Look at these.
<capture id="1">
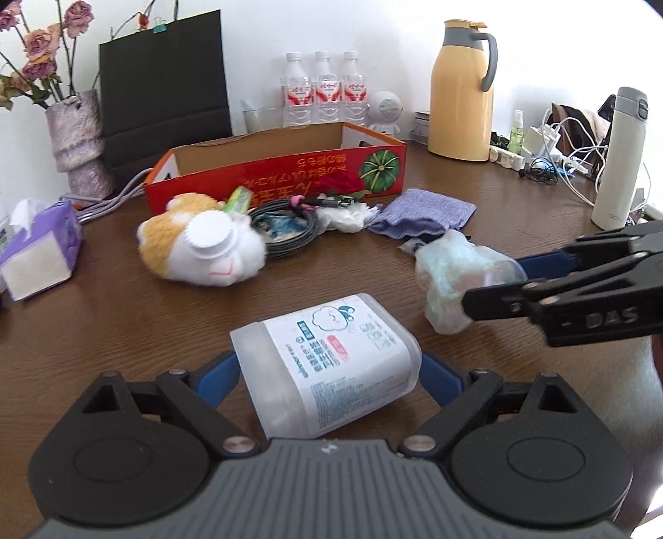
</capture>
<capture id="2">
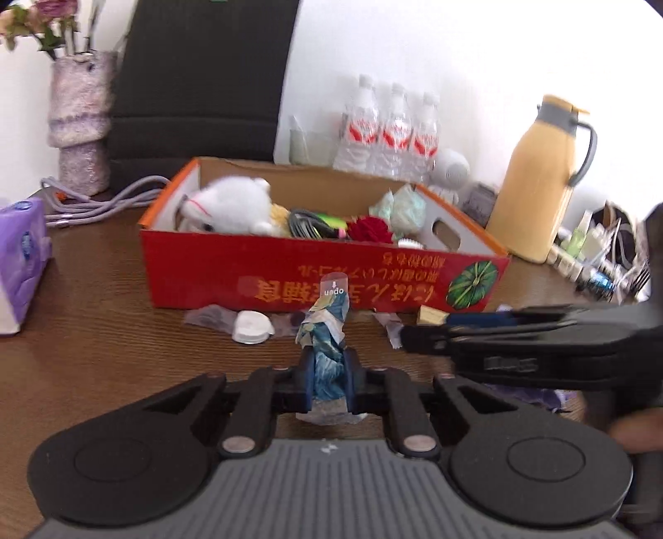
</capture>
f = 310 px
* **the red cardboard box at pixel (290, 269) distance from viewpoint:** 9 in
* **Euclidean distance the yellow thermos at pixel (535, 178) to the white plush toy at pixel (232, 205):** 19 in
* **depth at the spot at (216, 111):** 14 in
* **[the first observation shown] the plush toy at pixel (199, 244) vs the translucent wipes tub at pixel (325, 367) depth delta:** 3 in
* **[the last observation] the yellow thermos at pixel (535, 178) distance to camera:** 17 in
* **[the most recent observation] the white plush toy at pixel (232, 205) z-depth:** 8 in
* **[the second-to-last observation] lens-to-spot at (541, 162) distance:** 21 in
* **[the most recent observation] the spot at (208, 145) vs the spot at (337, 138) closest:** the spot at (208, 145)
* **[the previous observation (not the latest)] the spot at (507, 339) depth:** 8 in
